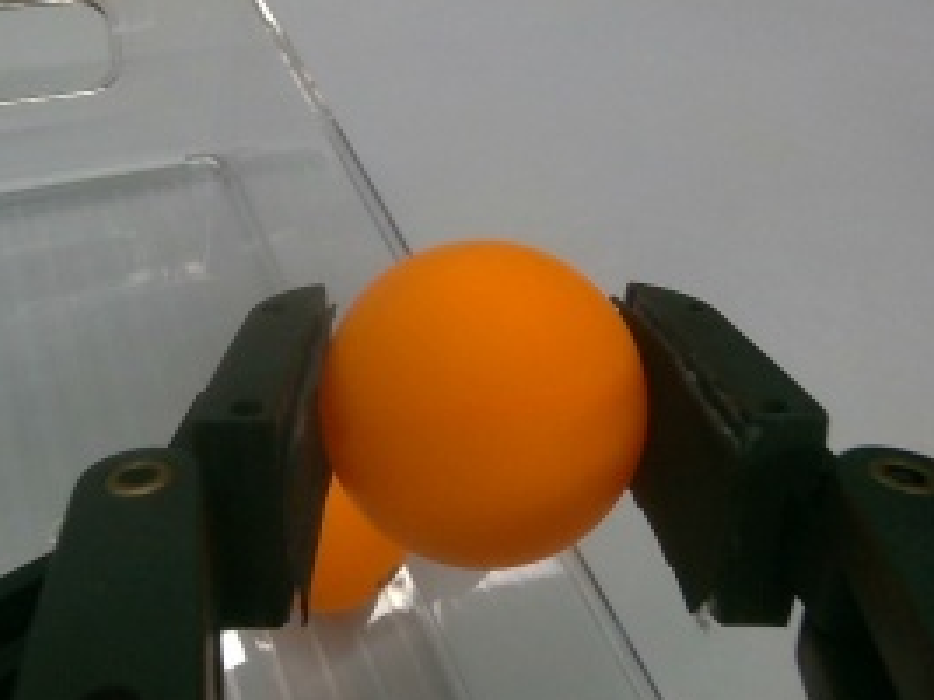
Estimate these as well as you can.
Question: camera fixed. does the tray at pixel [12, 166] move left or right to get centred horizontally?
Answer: right

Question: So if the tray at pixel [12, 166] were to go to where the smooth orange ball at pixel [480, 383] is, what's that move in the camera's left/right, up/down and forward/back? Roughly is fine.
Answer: 14 cm to the right; 5 cm down; 19 cm back

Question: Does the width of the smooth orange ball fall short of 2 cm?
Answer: no

